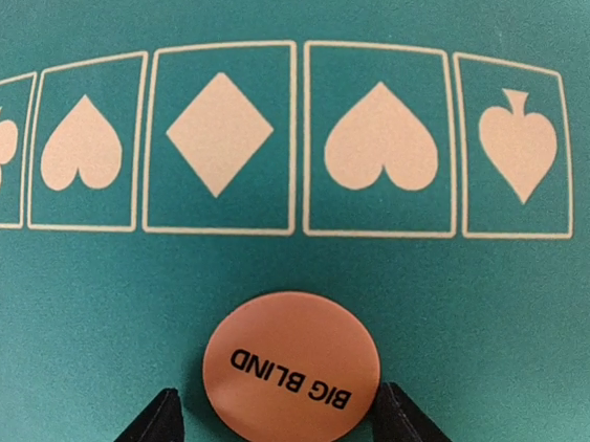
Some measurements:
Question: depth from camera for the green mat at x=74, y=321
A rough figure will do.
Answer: Maybe 4 inches.

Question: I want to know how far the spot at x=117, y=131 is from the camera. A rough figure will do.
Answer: The depth is 4 inches.

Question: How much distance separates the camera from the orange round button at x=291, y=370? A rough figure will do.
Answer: 4 inches.

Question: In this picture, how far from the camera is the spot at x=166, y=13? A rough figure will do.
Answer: Close to 4 inches.

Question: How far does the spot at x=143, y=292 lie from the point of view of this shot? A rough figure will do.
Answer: Estimated at 4 inches.

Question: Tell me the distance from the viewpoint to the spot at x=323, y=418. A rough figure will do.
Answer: Its depth is about 4 inches.

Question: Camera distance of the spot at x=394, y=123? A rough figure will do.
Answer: The camera is 4 inches from the spot at x=394, y=123.

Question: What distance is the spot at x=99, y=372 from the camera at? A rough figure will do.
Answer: About 4 inches from the camera.

